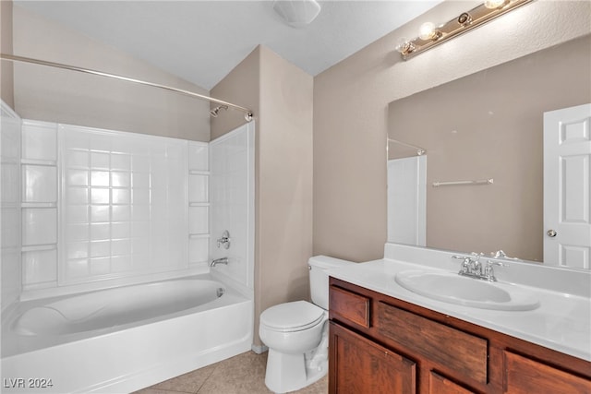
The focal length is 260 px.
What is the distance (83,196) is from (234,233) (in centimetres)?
136

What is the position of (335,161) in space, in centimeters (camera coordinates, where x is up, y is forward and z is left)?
(30, 220, -34)

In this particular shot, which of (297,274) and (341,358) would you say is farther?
(297,274)

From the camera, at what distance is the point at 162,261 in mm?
2674

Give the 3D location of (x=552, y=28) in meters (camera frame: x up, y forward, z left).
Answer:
(0.74, 1.14, -1.13)

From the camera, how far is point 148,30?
2.15 m

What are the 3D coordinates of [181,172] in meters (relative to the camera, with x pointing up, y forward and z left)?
(0.27, 2.81, 1.23)

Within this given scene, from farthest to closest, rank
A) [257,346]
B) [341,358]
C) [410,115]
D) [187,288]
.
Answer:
[187,288] → [257,346] → [410,115] → [341,358]

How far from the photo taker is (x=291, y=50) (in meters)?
2.12

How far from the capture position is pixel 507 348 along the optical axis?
2.52ft

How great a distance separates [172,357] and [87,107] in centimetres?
226

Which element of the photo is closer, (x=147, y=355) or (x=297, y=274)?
(x=147, y=355)

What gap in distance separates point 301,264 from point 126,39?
2.53 metres

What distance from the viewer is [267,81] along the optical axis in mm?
2146

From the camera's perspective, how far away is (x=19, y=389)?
1407 millimetres

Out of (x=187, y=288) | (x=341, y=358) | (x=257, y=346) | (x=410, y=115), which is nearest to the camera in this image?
(x=341, y=358)

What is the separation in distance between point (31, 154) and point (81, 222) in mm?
652

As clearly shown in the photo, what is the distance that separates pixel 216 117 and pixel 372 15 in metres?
1.82

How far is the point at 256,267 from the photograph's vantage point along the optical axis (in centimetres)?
215

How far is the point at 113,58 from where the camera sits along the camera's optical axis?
8.05 ft

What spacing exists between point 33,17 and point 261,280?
280 centimetres

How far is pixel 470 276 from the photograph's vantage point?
122 cm

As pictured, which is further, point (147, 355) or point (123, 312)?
point (123, 312)
